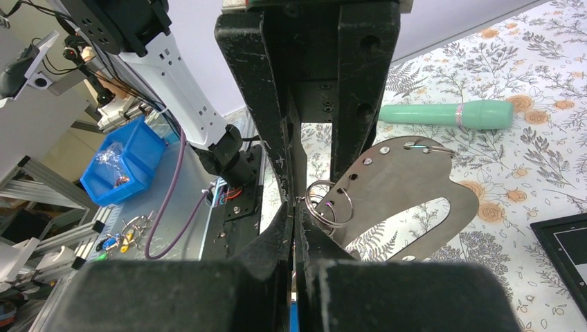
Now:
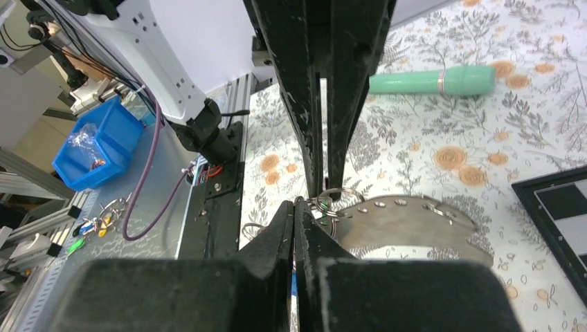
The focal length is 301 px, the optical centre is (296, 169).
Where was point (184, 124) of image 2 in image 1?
[206, 149]
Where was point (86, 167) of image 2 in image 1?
[111, 183]
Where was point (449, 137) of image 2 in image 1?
[467, 171]
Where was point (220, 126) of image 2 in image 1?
[240, 149]
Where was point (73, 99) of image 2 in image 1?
[100, 114]
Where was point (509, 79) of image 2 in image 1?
[527, 115]
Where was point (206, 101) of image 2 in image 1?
[227, 127]
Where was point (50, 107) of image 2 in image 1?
[78, 120]
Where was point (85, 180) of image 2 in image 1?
[110, 196]
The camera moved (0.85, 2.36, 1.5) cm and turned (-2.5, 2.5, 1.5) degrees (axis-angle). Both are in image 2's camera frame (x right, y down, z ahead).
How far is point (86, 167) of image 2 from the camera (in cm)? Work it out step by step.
In image 1: (111, 183)
Lens distortion: small
Corrected for the turn = (111, 183) rotated by (2.5, -2.5, -1.5) degrees = (93, 175)
Shift in y = 175 - 167 = 8 px, too small to triangulate
Depth: about 82.1 cm
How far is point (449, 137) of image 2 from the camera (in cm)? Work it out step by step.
In image 1: (467, 171)
Lens distortion: small
Corrected for the turn = (467, 171) rotated by (2.5, -2.5, -1.5) degrees = (450, 154)
Shift in y = 154 - 137 = 17 px
Pixels from centre = 154 - 169 = -15 px
Depth = (focal length * move down - pixels from centre * move ahead) / shift = (301 * 2.36 - (-15) * 1.5) / 17 = (710.36 - (-22.5)) / 17 = 732.86 / 17 = 43.1 cm
